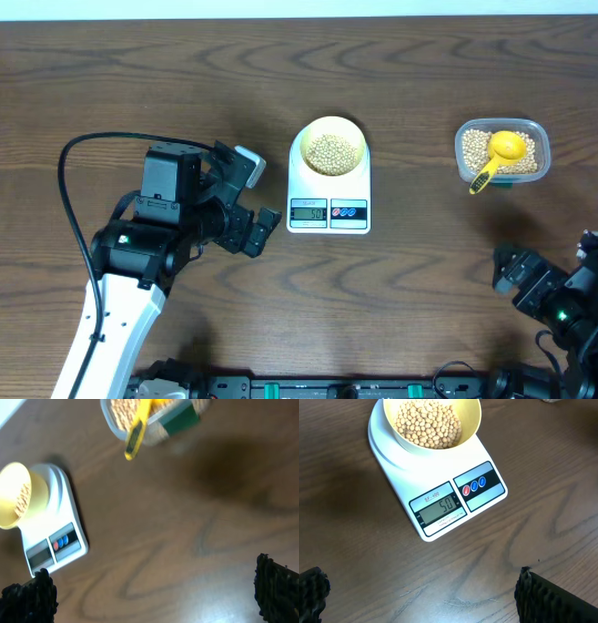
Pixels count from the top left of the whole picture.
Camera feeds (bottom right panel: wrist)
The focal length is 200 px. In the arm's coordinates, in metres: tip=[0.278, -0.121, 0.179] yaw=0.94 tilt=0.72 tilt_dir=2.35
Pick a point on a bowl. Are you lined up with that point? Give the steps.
Bowl: at (473, 424)
Where the gripper would land if it went straight down: (404, 570)
Offset right in the image ≈ 0.077 m
Offset up in the image ≈ 0.180 m
Image right, in the arm's axes = (cos(yaw), sin(yaw)) = (cos(0.94), sin(0.94)) = (0.590, 0.808)
Image up, in the arm's axes = (-sin(yaw), cos(yaw)) = (-0.808, 0.590)
Move = offset right × image right + offset up × image up = 0.077 × (0.590, 0.808) + 0.180 × (-0.808, 0.590) = (-0.100, 0.168) m
New position = tip + move = (0.278, -0.121) + (-0.100, 0.168) = (0.178, 0.047) m
Distance to move = √((-0.100)² + 0.168²) = 0.196 m
Lined up (within 0.02 m)? 0.196 ≥ 0.02, so no
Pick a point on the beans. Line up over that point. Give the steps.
Beans: at (428, 422)
Where the gripper would land if it went straight down: (404, 570)
Offset right in the image ≈ 0.022 m
Offset up in the image ≈ 0.191 m
Image right, in the arm's axes = (cos(yaw), sin(yaw)) = (cos(0.94), sin(0.94)) = (0.590, 0.808)
Image up, in the arm's axes = (-sin(yaw), cos(yaw)) = (-0.808, 0.590)
Move = offset right × image right + offset up × image up = 0.022 × (0.590, 0.808) + 0.191 × (-0.808, 0.590) = (-0.141, 0.130) m
New position = tip + move = (0.278, -0.121) + (-0.141, 0.130) = (0.137, 0.009) m
Distance to move = √((-0.141)² + 0.130²) = 0.192 m
Lined up to begin with (within 0.02 m)? 0.192 ≥ 0.02, so no
